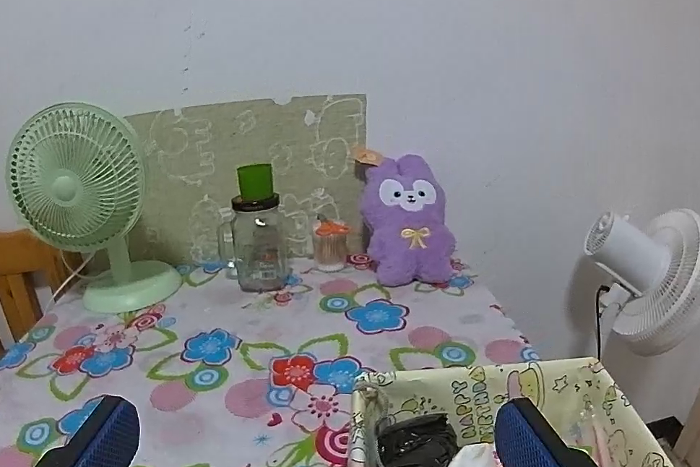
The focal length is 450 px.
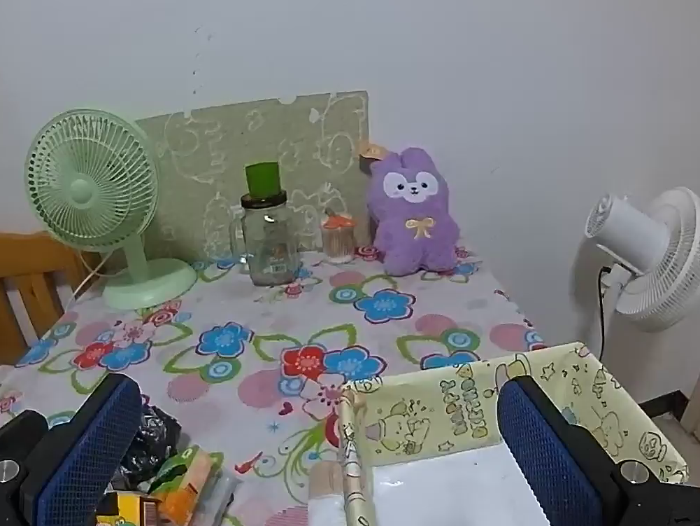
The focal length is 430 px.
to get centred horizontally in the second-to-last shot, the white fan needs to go left.
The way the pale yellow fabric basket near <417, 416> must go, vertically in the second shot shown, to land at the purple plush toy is up.
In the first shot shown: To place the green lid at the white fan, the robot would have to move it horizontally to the right in the image.
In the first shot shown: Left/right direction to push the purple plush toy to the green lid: left.
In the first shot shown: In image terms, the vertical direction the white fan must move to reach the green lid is up.
